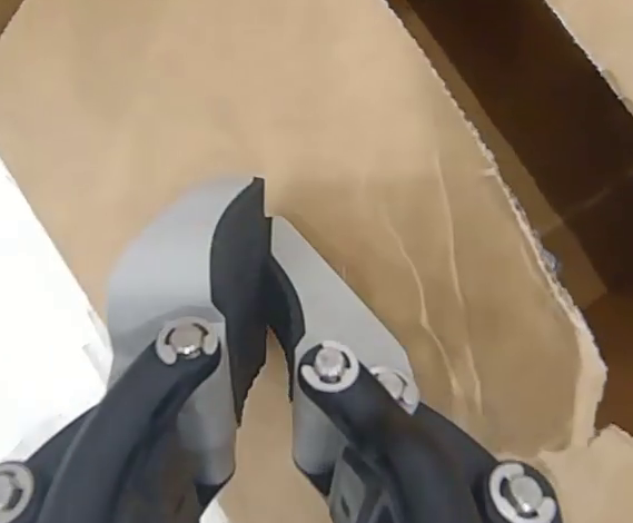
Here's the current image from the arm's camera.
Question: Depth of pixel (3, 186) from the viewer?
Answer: 31.3 centimeters.

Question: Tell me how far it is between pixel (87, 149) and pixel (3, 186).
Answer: 20.5 centimeters.

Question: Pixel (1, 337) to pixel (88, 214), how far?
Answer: 20.6 centimeters.

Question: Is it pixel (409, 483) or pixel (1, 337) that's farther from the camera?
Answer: Pixel (1, 337).

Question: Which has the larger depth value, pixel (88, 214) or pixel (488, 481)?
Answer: Pixel (88, 214).

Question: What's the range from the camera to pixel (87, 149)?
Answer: 15.3 centimeters.

